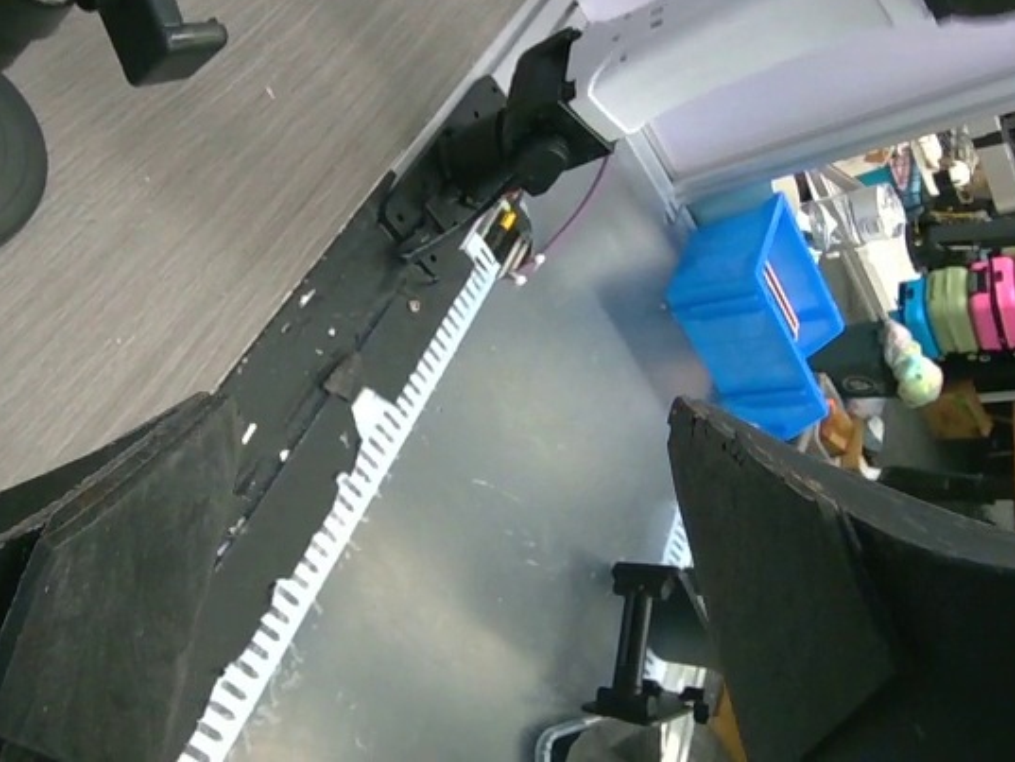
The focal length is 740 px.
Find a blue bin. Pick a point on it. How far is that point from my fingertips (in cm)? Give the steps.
Where the fingertips would meet: at (452, 403), depth: about 14.9 cm
Blue bin: at (724, 307), depth: about 77.8 cm
Forward = object depth - fingertip depth = 77.8 - 14.9 = 62.9 cm
Right of the fingertips: about 27.2 cm
Down from the fingertips: about -2.4 cm
Distance = sqrt(forward^2 + right^2 + down^2) = sqrt(62.9^2 + 27.2^2 + (-2.4)^2) = 68.6 cm
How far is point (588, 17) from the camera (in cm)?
80.6
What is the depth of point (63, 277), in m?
0.37
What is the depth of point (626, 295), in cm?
76.1
